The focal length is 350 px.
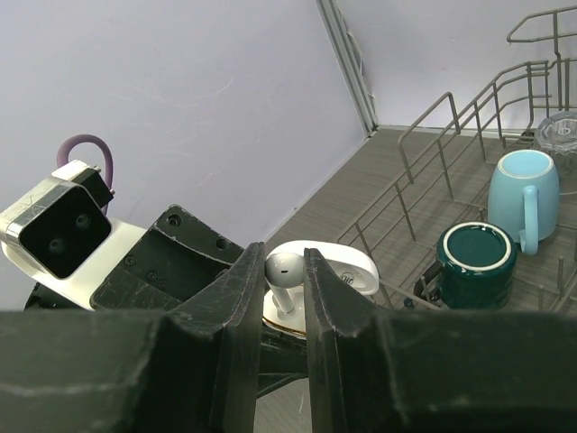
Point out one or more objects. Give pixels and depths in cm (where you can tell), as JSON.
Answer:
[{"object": "white earbud", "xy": [284, 275], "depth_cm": 15.0}, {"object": "case", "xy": [338, 271]}]

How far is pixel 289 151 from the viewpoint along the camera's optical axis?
832 millimetres

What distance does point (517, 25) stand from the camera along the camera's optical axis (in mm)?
564

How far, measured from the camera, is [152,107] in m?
0.630

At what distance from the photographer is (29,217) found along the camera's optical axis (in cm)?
17.0

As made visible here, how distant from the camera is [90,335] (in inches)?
1.29

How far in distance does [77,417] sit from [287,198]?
83.7 centimetres

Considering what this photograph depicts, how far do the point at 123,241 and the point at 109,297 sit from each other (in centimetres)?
4.0

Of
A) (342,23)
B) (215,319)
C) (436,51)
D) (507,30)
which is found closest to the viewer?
(215,319)

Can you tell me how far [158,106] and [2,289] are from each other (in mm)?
393

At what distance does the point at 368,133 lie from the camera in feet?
3.146

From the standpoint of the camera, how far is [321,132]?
0.875 metres

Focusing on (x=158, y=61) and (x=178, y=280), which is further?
(x=158, y=61)

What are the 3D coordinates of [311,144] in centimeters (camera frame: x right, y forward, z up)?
(5.3, 86.5, 17.4)

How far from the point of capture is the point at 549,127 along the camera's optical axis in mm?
475

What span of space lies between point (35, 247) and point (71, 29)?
512 millimetres

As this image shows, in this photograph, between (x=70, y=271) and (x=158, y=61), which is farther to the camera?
(x=158, y=61)

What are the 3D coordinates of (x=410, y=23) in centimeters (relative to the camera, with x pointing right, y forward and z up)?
(23.9, 69.3, 38.2)
